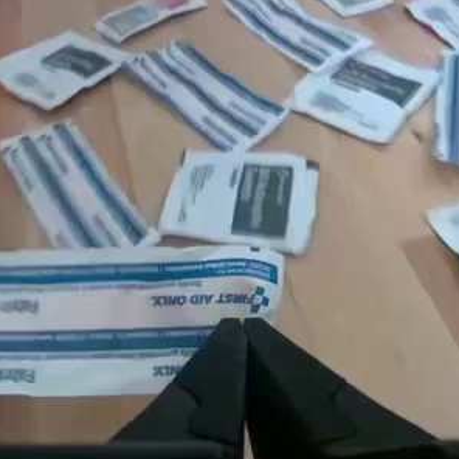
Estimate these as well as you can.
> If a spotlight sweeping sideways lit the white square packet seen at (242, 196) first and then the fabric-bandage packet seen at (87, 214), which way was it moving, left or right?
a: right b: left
b: left
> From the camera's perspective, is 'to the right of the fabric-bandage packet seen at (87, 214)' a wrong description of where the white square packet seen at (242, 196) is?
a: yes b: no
b: no
